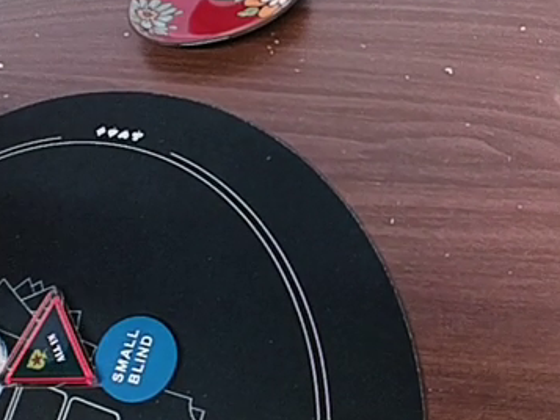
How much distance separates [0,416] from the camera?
0.881 feet

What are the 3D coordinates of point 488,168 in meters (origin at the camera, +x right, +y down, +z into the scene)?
(0.129, -0.026, 0.312)

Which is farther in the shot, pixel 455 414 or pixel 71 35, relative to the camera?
pixel 71 35

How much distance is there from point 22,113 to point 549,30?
441mm

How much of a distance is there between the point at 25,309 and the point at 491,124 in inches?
12.72

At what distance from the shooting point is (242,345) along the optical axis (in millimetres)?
272

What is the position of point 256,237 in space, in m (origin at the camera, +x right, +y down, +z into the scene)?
(-0.014, 0.016, 0.308)

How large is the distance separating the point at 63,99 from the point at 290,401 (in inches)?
11.93

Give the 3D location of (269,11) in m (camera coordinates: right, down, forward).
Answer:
(-0.012, -0.162, 0.418)

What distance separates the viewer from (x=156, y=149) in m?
0.359

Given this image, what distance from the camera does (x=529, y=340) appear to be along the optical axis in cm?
24.8

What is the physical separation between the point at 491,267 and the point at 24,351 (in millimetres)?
273

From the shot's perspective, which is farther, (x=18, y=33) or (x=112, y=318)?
(x=18, y=33)

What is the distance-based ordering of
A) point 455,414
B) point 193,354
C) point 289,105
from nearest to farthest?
point 455,414 → point 193,354 → point 289,105

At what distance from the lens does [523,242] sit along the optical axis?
279 millimetres

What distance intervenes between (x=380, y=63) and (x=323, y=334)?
0.210 metres

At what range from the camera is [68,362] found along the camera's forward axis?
277 mm

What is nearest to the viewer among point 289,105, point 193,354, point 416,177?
point 193,354

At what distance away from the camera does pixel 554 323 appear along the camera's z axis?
250mm

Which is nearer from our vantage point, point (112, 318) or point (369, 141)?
point (112, 318)

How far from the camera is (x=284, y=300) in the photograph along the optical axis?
283 mm

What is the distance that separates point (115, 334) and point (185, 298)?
46 mm

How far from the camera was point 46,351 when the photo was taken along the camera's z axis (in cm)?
28.3
